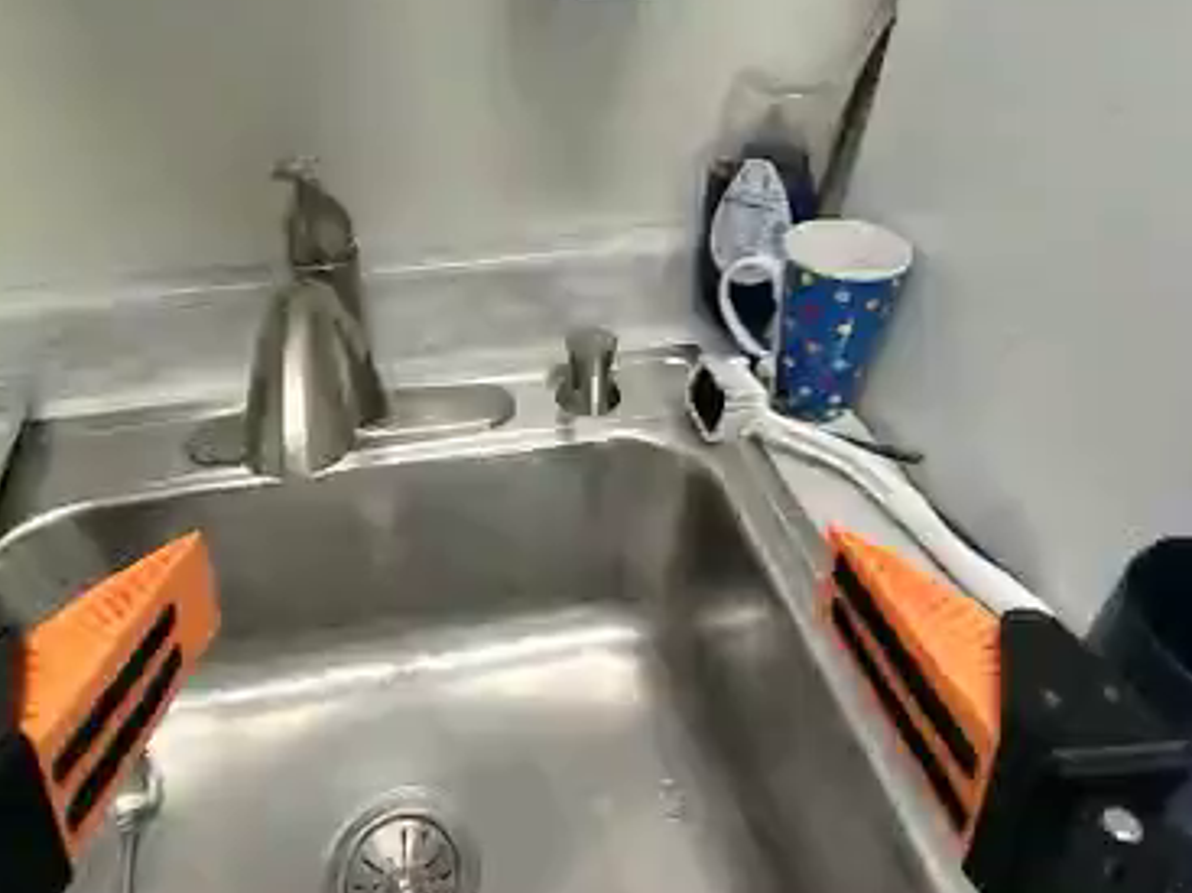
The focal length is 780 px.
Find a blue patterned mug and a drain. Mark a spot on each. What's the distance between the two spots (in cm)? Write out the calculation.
Blue patterned mug: pixel (839, 274), depth ≈ 53.2 cm
Drain: pixel (404, 875), depth ≈ 56.5 cm
Offset in the image plane ≈ 53.1 cm
Depth offset = 56.5 - 53.2 = 3.3 cm
Straight-line distance = √(offset in the image plane² + depth offset²) = √(53.1² + 3.3²) = 53.2 cm
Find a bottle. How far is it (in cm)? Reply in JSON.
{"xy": [774, 134], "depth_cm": 58.5}
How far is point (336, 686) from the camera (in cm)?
66.1
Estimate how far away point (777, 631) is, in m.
0.51
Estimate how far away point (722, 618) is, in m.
0.59
